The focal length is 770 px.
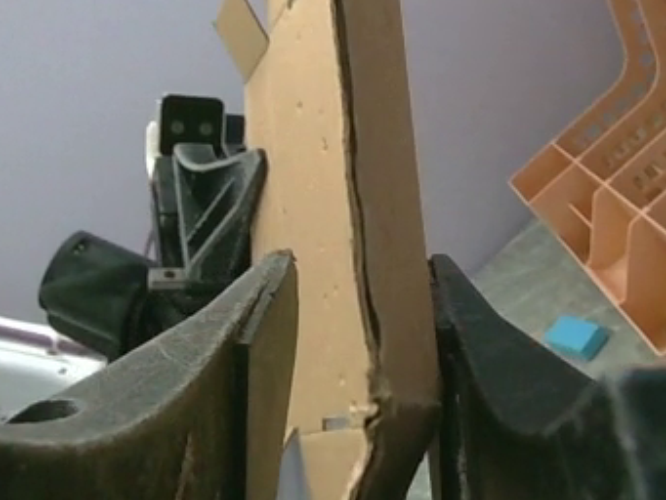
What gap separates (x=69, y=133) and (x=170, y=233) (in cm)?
47.9

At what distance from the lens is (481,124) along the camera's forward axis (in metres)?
0.908

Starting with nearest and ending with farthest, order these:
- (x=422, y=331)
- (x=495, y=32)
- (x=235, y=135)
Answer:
(x=422, y=331) < (x=235, y=135) < (x=495, y=32)

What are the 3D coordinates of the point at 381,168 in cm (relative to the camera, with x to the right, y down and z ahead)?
(0.7, -1.2, 11.5)

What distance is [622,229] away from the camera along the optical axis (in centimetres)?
64.5

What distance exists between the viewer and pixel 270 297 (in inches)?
4.92

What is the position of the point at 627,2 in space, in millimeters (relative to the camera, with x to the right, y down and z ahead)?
(297, -248, 733)

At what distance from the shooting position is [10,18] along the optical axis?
2.705 ft

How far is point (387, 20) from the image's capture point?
0.389 feet

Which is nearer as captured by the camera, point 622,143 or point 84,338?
point 84,338

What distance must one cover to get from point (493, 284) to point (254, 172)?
1.799 feet

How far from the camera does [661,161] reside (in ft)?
2.073

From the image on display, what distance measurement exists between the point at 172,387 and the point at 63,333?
466mm

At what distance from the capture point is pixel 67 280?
498 millimetres

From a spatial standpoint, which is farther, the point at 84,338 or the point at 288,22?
the point at 84,338

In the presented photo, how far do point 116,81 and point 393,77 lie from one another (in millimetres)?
793

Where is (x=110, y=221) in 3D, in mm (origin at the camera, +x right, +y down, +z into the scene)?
(-252, -34, 895)

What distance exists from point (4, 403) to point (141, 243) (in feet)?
1.200

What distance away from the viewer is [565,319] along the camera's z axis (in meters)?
0.689

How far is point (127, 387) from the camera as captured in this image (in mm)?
86

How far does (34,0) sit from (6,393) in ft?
1.514

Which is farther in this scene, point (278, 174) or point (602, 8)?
point (602, 8)

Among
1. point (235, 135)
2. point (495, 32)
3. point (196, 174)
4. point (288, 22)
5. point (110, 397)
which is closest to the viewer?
point (110, 397)
